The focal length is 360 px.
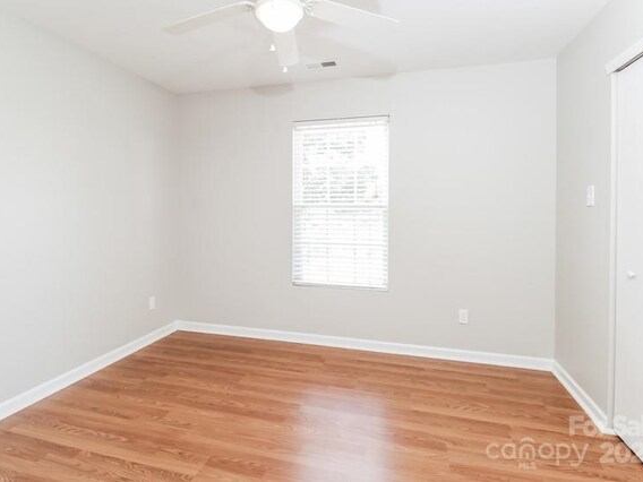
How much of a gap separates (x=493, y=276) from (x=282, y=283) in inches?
77.9

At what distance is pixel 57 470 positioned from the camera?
1845 mm

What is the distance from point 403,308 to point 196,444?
2046 millimetres

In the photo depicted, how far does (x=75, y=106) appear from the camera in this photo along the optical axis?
2.78 m

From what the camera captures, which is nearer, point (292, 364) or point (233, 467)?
point (233, 467)

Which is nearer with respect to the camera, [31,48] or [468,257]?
[31,48]

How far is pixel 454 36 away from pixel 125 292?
3.46m

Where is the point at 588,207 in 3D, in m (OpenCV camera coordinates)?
(1.80, -0.23, 2.42)

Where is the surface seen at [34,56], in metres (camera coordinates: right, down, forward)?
(-1.96, -1.26, 2.47)

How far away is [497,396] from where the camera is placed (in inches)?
102

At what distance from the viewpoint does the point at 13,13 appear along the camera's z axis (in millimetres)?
2323

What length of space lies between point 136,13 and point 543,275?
11.8 ft

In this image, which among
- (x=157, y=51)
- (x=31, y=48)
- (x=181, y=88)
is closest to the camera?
(x=31, y=48)

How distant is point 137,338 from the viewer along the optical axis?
11.4 feet

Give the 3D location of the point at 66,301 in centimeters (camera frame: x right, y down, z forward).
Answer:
(-194, 46, 276)

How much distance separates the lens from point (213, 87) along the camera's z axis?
3.71 meters

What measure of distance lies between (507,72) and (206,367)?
357 centimetres

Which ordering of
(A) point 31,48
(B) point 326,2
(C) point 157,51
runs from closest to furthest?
1. (B) point 326,2
2. (A) point 31,48
3. (C) point 157,51

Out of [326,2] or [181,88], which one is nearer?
[326,2]

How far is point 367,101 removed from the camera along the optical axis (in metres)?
3.36

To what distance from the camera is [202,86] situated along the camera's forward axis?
145 inches

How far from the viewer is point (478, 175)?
314 cm

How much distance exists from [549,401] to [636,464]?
658 millimetres
